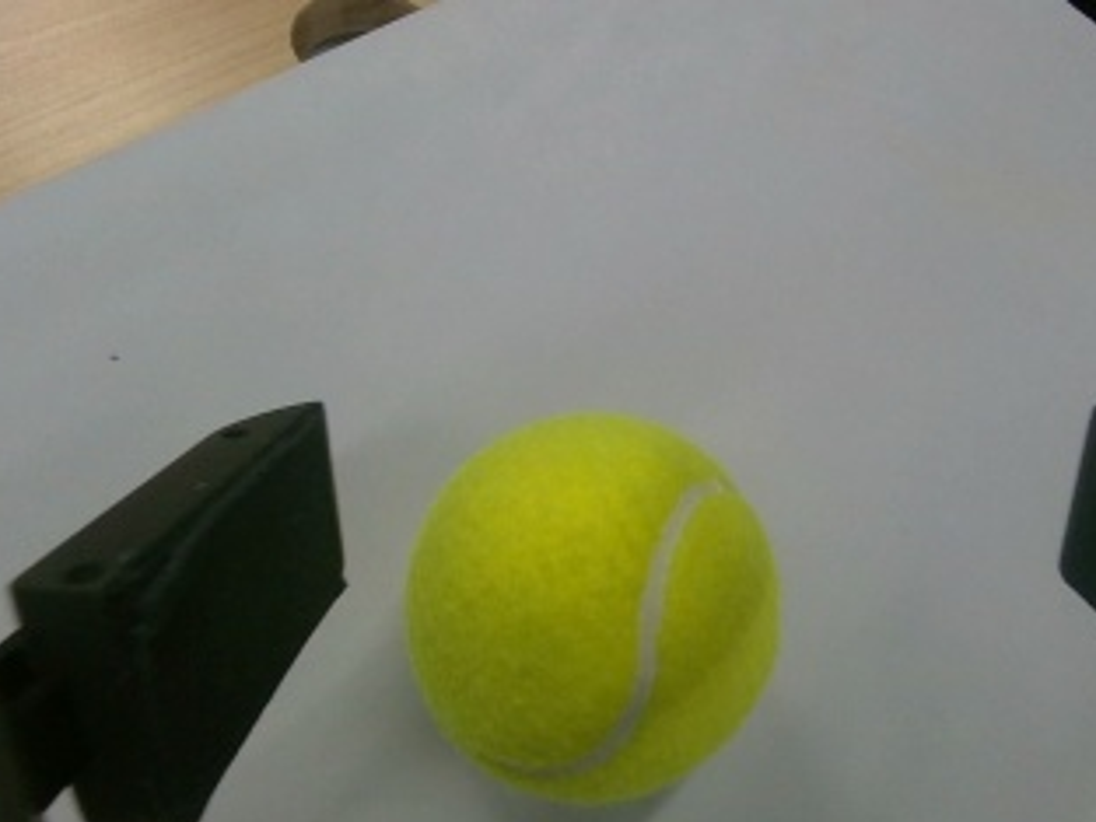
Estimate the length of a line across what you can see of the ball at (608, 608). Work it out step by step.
Actual size ≈ 5.9 cm
Endpoints: (407, 608), (779, 608)
Apparent size = 779 - 407 = 372 px
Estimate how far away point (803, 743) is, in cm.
16.9
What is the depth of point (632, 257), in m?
0.215
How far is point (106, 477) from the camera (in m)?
0.161
